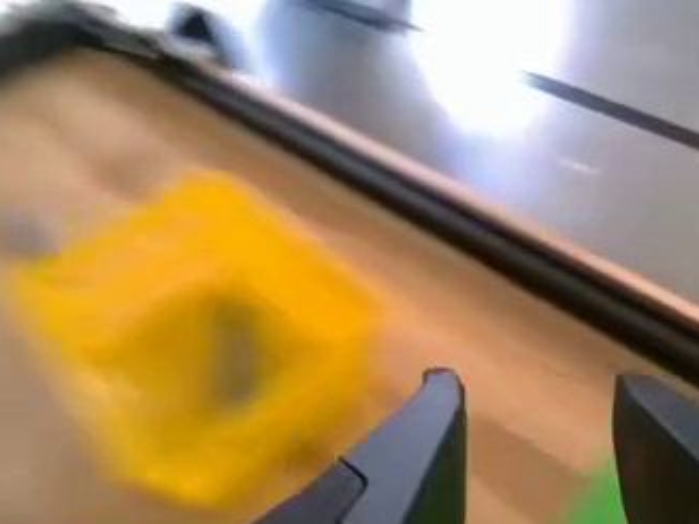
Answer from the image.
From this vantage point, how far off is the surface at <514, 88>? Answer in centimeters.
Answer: 210.6 centimeters
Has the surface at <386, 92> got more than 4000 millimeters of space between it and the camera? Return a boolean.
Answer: false
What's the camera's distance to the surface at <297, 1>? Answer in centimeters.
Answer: 285.6 centimeters
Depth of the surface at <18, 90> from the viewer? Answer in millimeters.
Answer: 621 millimeters
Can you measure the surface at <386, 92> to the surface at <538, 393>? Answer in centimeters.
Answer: 201.5 centimeters
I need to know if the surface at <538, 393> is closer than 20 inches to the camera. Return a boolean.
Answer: true
